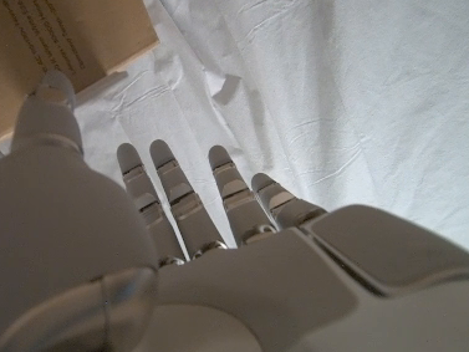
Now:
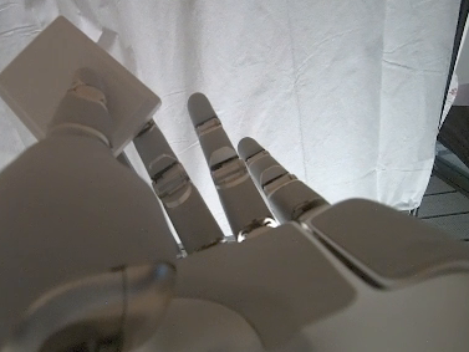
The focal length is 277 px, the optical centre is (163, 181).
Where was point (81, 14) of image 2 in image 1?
[205, 69]
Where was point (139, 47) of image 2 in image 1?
[265, 86]
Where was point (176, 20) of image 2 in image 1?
[306, 50]
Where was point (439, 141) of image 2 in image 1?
out of view
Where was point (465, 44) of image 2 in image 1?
out of view
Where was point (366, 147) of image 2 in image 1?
out of view
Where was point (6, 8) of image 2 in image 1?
[140, 76]
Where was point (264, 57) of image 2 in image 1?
[431, 68]
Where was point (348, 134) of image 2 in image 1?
out of view
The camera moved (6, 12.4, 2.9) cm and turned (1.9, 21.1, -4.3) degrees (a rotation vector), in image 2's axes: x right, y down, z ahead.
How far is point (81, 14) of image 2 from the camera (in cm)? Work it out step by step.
In image 1: (205, 69)
Lens distortion: small, but non-square pixels can throw off triangulation
Estimated depth ≈ 63.6 cm
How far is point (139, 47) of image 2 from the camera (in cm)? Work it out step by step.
In image 1: (265, 86)
Lens distortion: small, but non-square pixels can throw off triangulation
Estimated depth ≈ 66.1 cm
